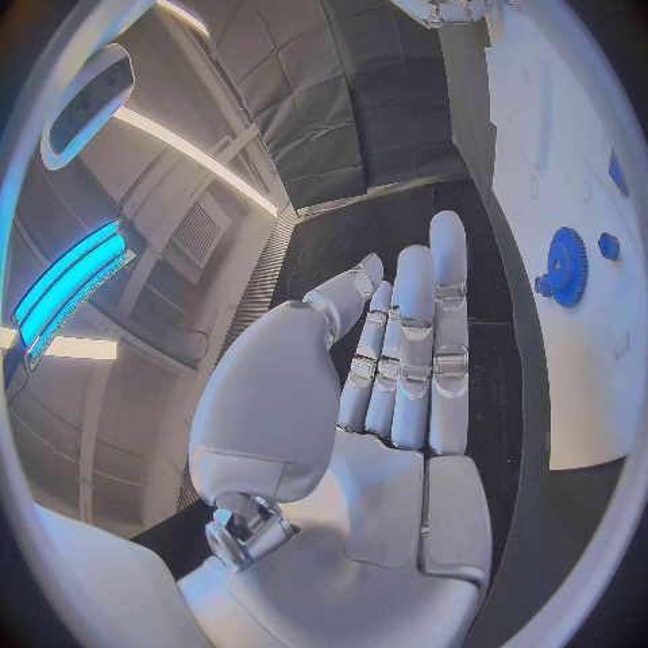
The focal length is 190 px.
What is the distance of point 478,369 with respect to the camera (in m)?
0.552

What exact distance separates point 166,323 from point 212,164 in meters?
1.186

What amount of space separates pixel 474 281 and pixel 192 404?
2.091 meters

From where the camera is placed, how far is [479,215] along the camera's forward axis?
68.5 cm

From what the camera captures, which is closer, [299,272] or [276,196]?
[299,272]

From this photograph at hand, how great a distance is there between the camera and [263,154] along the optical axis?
2.111 meters

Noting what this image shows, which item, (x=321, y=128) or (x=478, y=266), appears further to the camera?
(x=321, y=128)

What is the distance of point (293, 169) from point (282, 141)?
193 millimetres

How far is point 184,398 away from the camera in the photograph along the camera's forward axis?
4.294 ft

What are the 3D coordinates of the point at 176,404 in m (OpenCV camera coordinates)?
(-1.348, 0.562, 1.246)

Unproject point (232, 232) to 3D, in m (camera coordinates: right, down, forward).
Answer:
(-1.098, -0.868, 1.862)

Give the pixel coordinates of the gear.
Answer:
(567, 265)

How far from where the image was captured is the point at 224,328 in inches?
58.01

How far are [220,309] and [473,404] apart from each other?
1.963 m

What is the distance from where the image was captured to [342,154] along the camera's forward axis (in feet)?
3.219

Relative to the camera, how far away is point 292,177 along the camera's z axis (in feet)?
3.931

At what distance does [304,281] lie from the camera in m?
1.075

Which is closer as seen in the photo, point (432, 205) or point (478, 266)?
point (478, 266)
